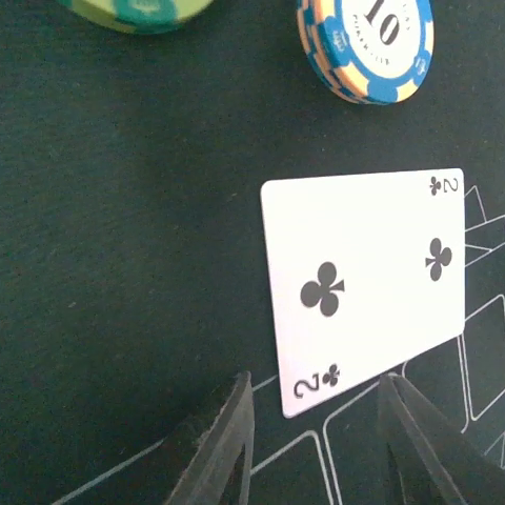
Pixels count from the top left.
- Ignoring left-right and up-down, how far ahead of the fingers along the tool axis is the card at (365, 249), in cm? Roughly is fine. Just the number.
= 4
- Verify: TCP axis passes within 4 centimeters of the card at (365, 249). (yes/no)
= yes
